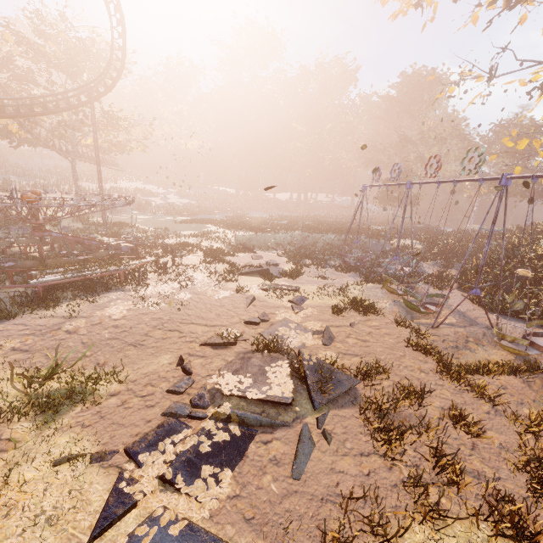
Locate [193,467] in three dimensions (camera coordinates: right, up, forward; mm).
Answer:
(-1435, -3576, 4965)

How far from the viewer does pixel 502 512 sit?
4.65 m

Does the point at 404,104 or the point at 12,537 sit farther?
the point at 404,104

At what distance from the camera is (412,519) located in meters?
4.09

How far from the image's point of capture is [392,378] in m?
7.98

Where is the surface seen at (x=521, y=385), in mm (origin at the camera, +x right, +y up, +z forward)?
(7492, -3422, 8141)

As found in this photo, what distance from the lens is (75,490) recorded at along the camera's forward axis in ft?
14.5

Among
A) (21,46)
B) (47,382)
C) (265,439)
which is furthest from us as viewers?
(21,46)

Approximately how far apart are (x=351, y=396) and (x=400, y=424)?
4.10 feet

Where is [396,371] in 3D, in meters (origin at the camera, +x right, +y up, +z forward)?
(3.85, -3.07, 8.35)

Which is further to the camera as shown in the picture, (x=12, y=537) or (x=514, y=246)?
(x=514, y=246)

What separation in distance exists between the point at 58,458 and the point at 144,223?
30.1 m

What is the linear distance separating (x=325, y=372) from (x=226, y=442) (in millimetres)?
3244

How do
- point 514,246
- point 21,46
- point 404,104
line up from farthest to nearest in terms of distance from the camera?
point 404,104 > point 21,46 > point 514,246

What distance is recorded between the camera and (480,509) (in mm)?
4668

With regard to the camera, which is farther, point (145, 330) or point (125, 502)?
point (145, 330)

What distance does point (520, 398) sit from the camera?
7.82 m

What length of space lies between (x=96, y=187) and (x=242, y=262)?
127ft

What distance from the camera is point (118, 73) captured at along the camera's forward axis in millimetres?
23578

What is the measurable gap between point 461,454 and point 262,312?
25.1 ft

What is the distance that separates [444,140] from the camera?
47.2 meters

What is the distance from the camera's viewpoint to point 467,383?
7.99 metres

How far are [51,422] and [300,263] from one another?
1724 centimetres
